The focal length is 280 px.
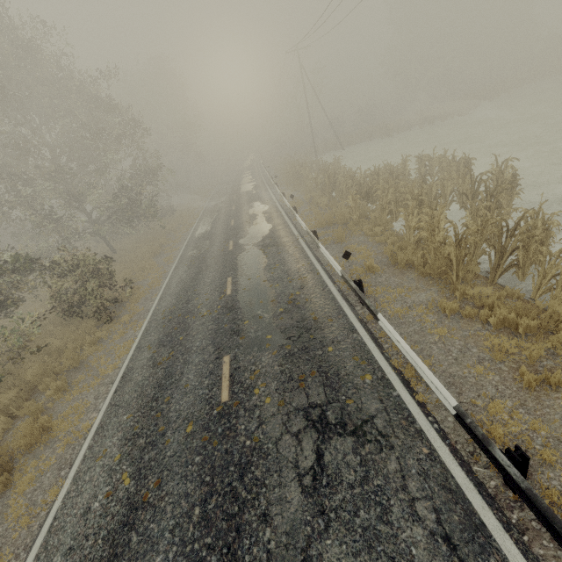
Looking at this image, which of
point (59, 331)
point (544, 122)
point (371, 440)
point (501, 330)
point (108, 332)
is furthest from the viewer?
point (544, 122)

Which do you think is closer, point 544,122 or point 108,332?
point 108,332

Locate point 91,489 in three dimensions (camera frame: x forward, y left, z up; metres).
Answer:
(5.65, 3.80, -4.19)

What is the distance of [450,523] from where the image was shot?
3.65m

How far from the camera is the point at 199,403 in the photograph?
21.7 ft

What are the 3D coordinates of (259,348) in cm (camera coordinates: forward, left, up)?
(766, 59, -183)

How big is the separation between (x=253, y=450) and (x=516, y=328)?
5.95 meters

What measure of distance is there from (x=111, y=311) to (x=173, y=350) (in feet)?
23.8

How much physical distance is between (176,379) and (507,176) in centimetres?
1359

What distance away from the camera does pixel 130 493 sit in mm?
5273

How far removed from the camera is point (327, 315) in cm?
808

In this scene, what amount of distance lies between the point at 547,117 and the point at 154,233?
3371 cm

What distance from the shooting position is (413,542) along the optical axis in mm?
3590

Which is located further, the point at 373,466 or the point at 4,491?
the point at 4,491

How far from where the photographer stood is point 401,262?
30.7 ft

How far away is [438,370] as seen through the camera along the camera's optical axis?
18.9ft

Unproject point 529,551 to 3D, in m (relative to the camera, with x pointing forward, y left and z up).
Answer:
(3.32, -2.93, -3.20)

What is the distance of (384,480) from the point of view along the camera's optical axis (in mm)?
4246

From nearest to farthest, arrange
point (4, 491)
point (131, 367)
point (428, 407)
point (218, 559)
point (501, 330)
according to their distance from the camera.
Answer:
point (218, 559) < point (428, 407) < point (501, 330) < point (4, 491) < point (131, 367)

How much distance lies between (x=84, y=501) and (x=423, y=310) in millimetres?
8520

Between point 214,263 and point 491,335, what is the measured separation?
38.2ft

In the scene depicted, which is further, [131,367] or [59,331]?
[59,331]
